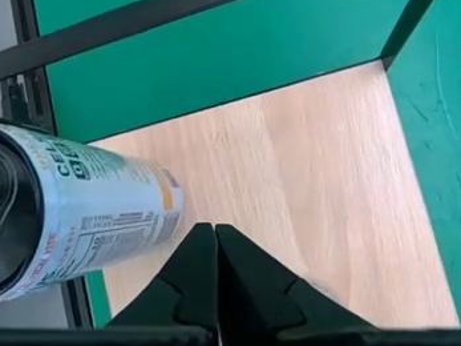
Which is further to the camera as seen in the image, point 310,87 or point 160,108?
point 160,108

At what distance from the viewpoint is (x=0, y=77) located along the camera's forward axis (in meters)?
0.14

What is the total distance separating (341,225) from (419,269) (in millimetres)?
46

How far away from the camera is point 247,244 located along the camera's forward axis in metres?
0.09

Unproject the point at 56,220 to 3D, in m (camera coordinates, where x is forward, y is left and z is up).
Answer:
(0.118, 0.050, -0.014)

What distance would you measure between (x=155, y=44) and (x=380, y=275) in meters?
0.22

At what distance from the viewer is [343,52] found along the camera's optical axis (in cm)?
30.6

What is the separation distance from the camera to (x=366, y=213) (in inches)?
9.99

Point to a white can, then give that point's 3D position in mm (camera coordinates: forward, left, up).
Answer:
(31, 227), at (114, 56, -15)

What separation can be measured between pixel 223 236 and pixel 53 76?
0.950 ft

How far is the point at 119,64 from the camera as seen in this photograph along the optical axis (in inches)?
12.79

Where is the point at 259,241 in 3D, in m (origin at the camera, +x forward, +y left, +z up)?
(0.260, -0.016, -0.041)

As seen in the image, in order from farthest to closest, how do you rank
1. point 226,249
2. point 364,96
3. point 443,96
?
point 443,96
point 364,96
point 226,249

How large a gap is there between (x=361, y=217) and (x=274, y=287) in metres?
0.19

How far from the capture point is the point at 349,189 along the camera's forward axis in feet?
0.84

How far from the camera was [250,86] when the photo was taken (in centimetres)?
31.2

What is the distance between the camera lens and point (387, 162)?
0.25 m

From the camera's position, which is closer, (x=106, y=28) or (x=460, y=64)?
(x=106, y=28)
